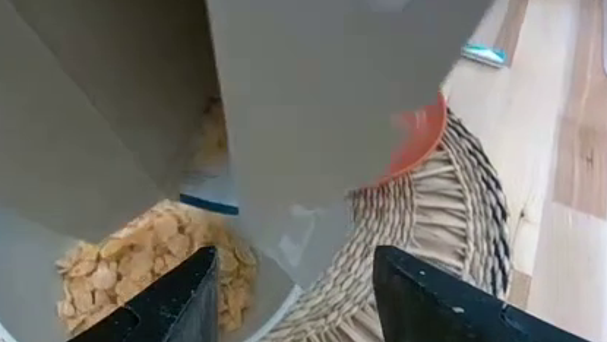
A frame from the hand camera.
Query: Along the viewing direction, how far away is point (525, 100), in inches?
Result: 17.4 in
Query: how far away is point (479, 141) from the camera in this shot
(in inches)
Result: 15.4 in
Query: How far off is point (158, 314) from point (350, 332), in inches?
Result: 8.8 in
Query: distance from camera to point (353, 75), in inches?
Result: 3.3 in
